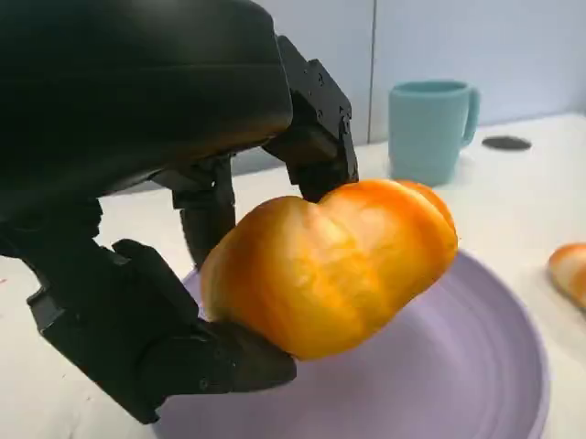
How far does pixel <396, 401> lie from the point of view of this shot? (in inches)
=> Its depth is about 6.9 in.
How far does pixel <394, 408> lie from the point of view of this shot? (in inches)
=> Its depth is about 6.8 in.
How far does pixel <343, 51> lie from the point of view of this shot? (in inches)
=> Its depth is about 17.0 in.
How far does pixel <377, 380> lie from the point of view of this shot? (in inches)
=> Its depth is about 7.3 in.
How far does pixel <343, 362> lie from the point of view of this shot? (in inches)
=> Its depth is about 7.7 in.
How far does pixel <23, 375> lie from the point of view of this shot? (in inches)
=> Its depth is about 8.5 in.
